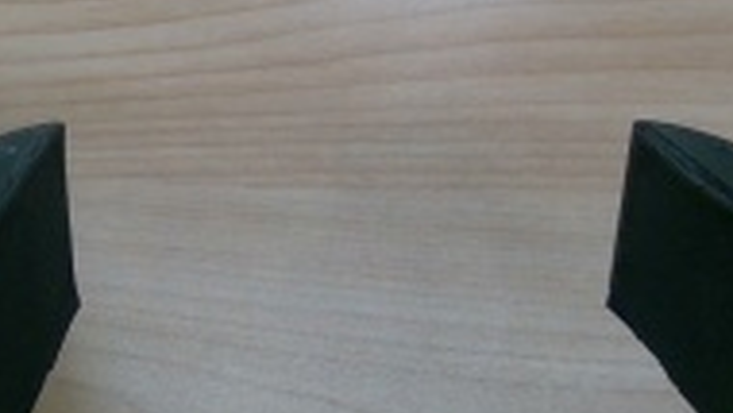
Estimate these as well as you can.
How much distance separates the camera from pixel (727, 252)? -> approximately 8.4 cm
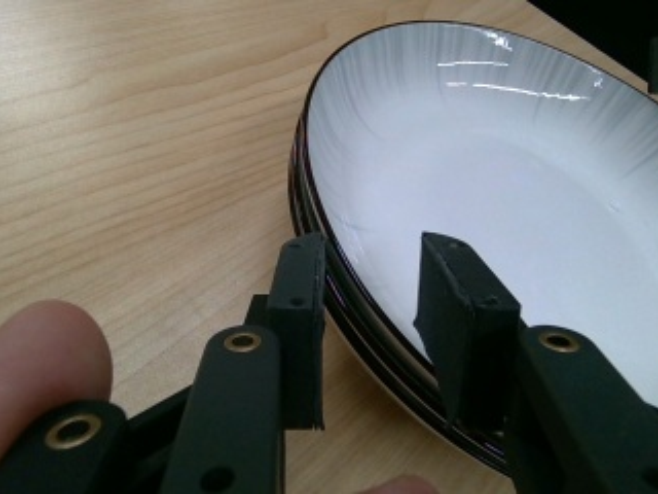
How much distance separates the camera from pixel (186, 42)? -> approximately 21.3 cm
